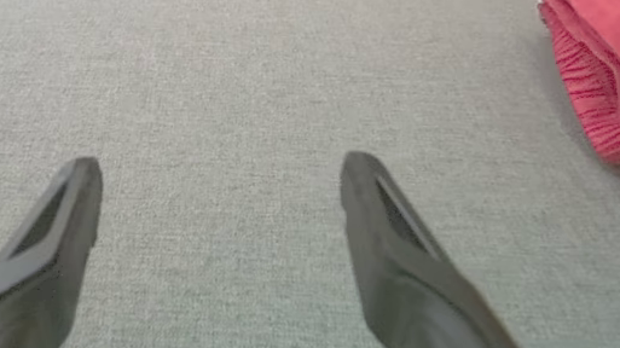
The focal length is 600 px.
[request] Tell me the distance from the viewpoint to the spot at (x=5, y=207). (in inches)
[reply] ~8.3 inches
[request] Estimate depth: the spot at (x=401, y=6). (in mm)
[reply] ~372 millimeters
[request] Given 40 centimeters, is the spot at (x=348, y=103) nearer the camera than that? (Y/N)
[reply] Y
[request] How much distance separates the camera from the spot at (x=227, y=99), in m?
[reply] ~0.271 meters
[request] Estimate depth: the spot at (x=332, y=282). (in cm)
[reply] ~20.3 centimeters
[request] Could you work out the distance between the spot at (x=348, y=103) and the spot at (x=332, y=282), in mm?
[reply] ~101 millimeters
